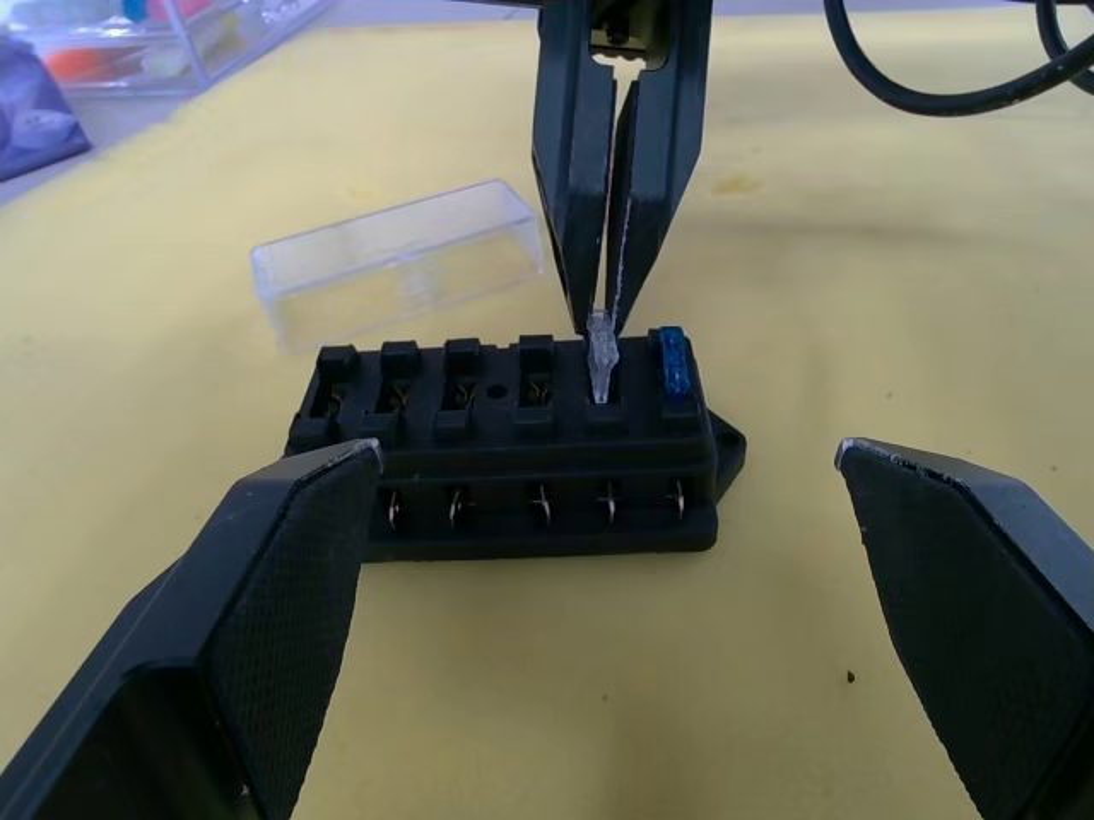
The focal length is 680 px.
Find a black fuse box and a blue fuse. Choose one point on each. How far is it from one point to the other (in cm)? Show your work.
Black fuse box: at (506, 465), depth ≈ 13.7 cm
Blue fuse: at (674, 342), depth ≈ 14.4 cm
Offset in the image plane ≈ 4.3 cm
Depth offset = 14.4 - 13.7 = 0.7 cm
Total distance = √(offset in the image plane² + depth offset²) = √(4.3² + 0.7²) = 4.4 cm
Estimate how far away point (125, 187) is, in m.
0.327
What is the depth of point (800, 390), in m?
0.174
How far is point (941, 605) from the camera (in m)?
0.076
